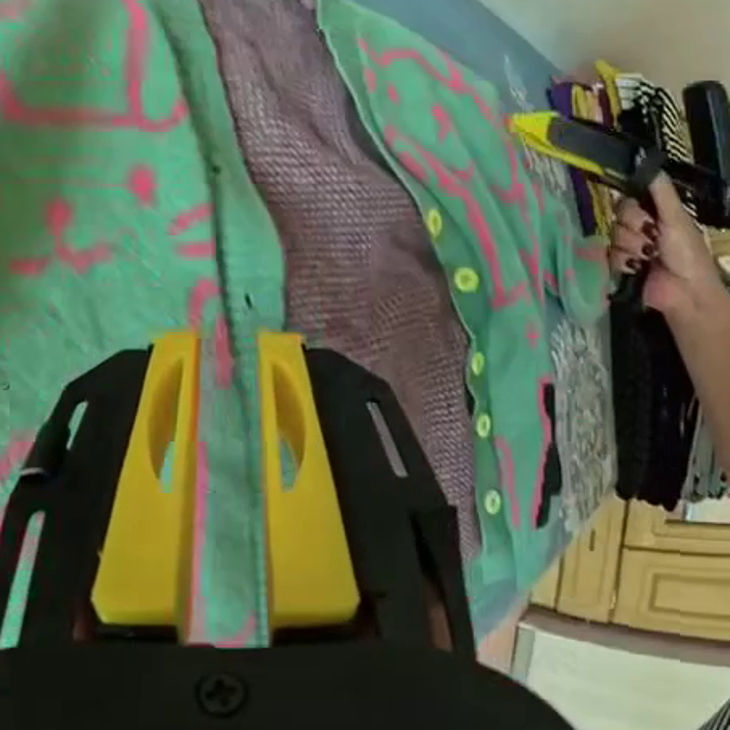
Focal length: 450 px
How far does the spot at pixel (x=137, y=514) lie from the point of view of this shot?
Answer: Around 2.7 inches.
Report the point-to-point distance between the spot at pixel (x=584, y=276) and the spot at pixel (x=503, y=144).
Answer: Around 10.5 inches.
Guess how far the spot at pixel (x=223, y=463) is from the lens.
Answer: Around 10.2 inches.
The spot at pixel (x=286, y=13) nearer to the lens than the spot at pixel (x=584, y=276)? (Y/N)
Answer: Y.
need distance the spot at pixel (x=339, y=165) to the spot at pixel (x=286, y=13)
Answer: Around 6.3 inches.
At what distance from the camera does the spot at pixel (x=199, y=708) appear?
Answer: Around 1.7 inches.
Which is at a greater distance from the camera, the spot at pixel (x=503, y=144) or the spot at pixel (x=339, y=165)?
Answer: The spot at pixel (x=503, y=144).
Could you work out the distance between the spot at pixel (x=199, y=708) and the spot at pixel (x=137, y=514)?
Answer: Around 1.4 inches.
